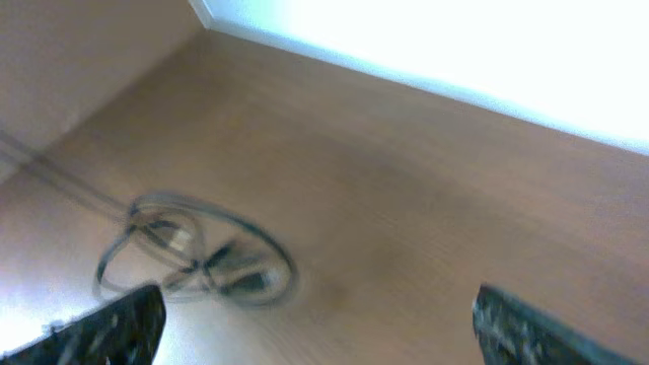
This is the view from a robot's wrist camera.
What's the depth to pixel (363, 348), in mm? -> Approximately 321 mm.
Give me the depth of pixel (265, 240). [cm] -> Approximately 42.6 cm.
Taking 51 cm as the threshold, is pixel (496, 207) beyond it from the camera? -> No.
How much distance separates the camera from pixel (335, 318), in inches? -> Approximately 13.6 in.
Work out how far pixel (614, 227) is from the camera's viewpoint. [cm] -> Approximately 32.2 cm.
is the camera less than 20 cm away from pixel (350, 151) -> No.
